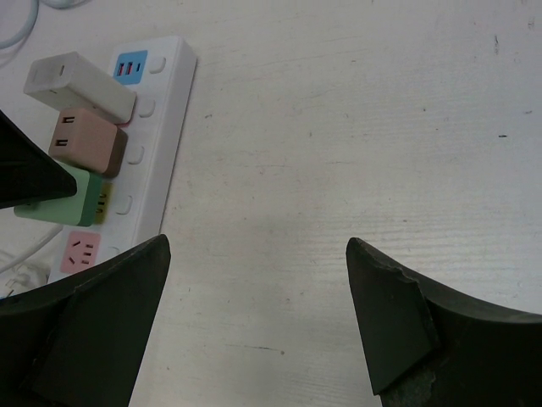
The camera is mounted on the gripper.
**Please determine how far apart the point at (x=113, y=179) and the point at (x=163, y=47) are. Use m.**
0.124 meters

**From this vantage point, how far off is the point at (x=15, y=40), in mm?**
419 millimeters

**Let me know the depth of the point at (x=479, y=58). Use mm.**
230 millimeters

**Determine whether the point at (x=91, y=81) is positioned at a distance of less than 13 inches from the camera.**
yes

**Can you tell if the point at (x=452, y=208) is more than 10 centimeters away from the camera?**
yes

